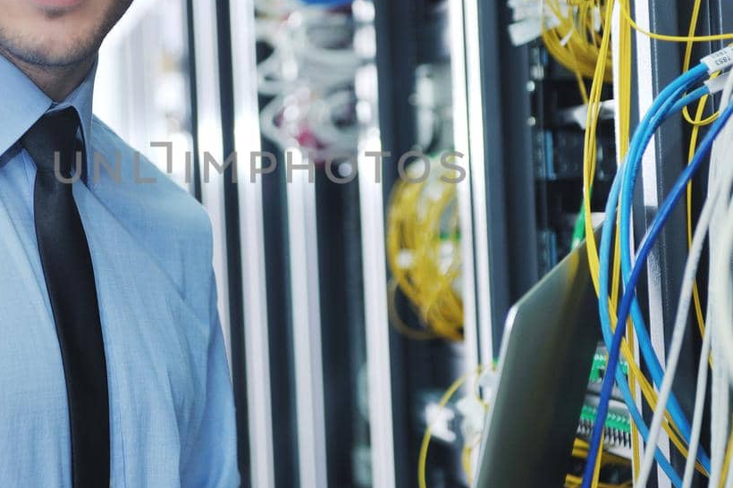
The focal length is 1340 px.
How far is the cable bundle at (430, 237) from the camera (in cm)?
217.6
